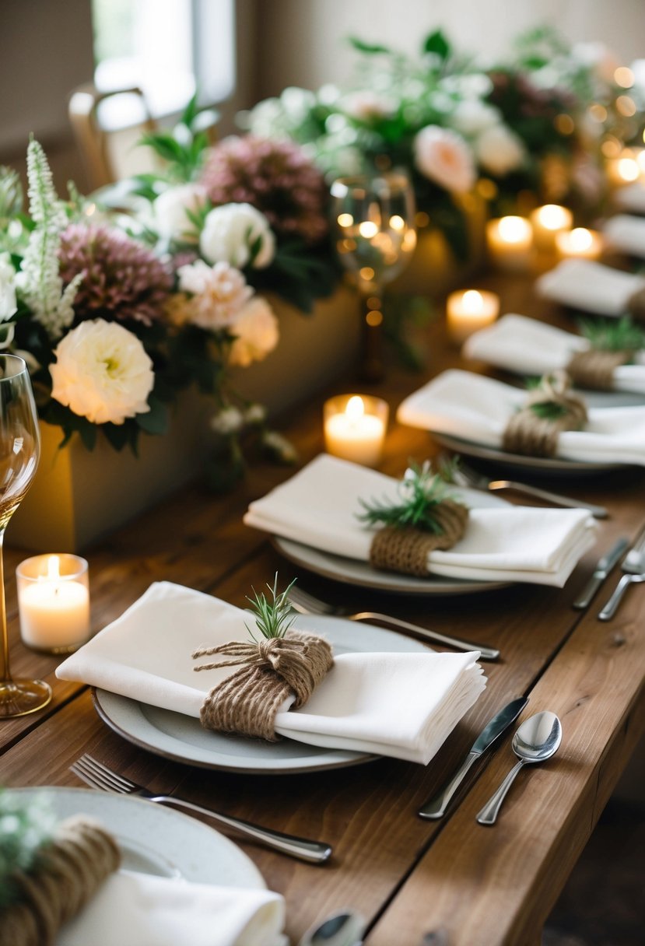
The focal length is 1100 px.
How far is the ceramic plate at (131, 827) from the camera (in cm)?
81.5
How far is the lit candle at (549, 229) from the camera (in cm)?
264.1
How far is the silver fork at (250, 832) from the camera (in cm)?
87.7
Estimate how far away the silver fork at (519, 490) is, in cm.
149.6
